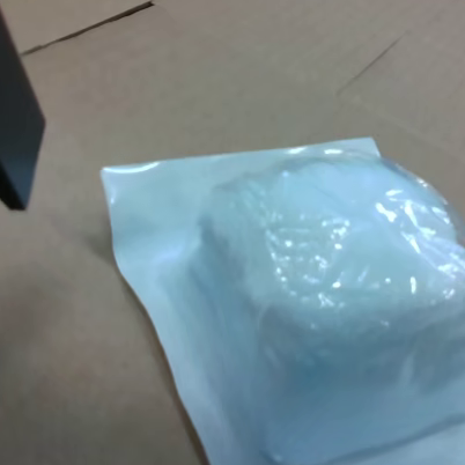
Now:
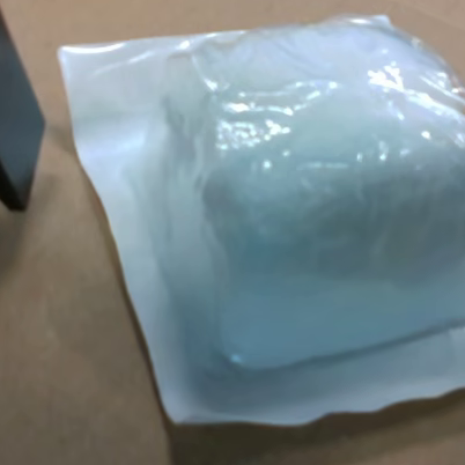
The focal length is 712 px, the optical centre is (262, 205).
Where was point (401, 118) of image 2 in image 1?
[421, 254]
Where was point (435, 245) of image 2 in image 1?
[447, 364]
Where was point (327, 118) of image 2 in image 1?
[360, 252]
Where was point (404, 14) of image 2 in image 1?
[388, 131]
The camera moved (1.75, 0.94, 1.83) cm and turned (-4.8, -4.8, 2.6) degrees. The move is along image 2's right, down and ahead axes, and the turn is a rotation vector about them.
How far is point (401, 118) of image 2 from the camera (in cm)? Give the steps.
Match in image 1: (421, 254)
Lens distortion: small
Corrected for the turn = (421, 254) rotated by (4.8, 4.8, -2.6) degrees = (485, 186)
Parallax in x = 485 − 401 = 84 px
Pixels from centre = 485 − 262 = 223 px
Depth = (focal length × move right − pixels from centre × move ahead) / parallax = (712 × 1.75 − 223 × 1.83) / 84 = (1246 − 408.09) / 84 = 837.91 / 84 = 10.0 cm
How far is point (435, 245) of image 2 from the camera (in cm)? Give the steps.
Match in image 1: (447, 364)
Lens distortion: small
Corrected for the turn = (447, 364) rotated by (4.8, 4.8, -2.6) degrees = (515, 296)
Parallax in x = 515 − 435 = 80 px
Pixels from centre = 515 − 262 = 253 px
Depth = (focal length × move right − pixels from centre × move ahead) / parallax = (712 × 1.75 − 253 × 1.83) / 80 = (1246 − 462.99) / 80 = 783.01 / 80 = 9.8 cm
